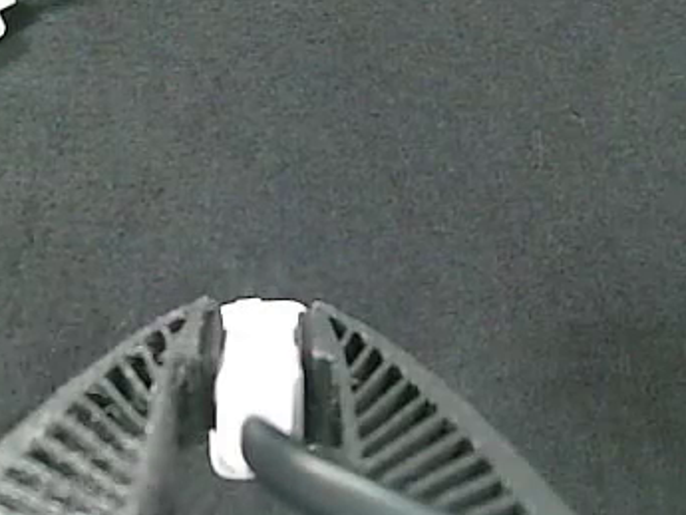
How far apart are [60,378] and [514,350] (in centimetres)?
12.5

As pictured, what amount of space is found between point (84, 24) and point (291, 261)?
11.8cm

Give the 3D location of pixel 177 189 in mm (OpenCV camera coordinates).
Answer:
(-51, -21, 275)

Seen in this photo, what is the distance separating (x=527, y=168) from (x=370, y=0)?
0.264 feet

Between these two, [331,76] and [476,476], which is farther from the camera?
[331,76]

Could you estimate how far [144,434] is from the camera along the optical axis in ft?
0.339

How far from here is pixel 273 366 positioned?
0.406 feet

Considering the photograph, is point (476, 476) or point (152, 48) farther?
point (152, 48)

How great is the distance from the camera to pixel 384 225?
0.265 metres

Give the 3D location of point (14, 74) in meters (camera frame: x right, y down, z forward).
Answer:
(-0.110, -0.061, 0.298)

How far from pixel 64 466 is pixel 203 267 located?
0.552ft

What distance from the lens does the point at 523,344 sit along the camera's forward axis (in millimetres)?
248

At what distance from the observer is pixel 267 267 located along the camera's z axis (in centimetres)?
26.2

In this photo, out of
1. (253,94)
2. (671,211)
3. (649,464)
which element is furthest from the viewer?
(253,94)

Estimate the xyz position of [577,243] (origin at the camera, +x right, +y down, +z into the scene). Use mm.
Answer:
(66, -4, 258)

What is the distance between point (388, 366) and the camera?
0.115 m

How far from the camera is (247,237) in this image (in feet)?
0.874

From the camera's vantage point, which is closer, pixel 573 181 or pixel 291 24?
pixel 573 181

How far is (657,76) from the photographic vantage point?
0.913ft

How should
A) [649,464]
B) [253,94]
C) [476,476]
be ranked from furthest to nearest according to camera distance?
1. [253,94]
2. [649,464]
3. [476,476]

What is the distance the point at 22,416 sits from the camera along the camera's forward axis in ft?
0.816

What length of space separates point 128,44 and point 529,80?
13.3cm
